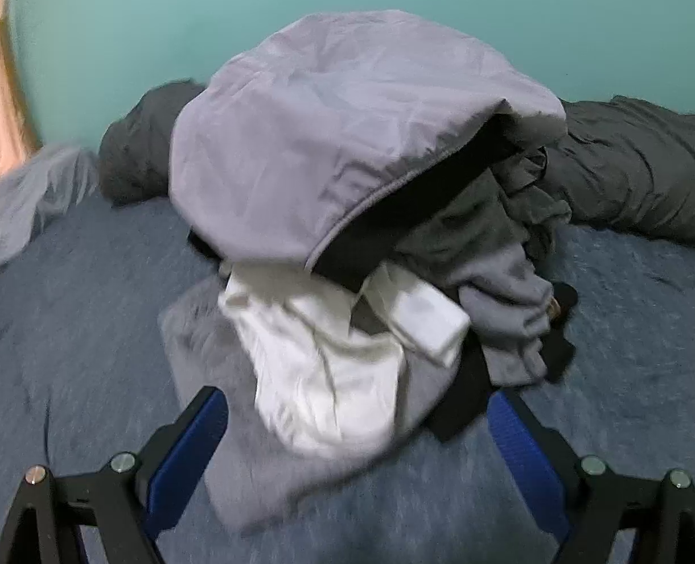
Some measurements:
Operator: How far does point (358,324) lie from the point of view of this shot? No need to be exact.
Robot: 0.29 m
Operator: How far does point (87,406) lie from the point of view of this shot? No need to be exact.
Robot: 0.30 m
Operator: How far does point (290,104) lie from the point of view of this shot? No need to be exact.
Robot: 0.23 m
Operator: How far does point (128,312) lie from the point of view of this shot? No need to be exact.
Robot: 0.43 m
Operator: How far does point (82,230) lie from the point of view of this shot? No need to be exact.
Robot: 0.68 m
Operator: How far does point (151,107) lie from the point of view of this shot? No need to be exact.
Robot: 0.65 m
